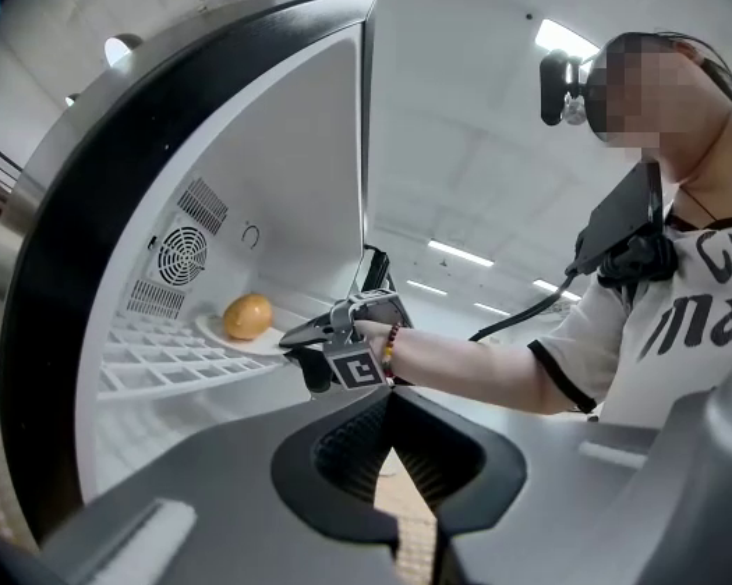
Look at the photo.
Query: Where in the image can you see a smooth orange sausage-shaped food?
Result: I can't spot any smooth orange sausage-shaped food.
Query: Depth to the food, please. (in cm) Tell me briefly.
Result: Maybe 29.3 centimeters.
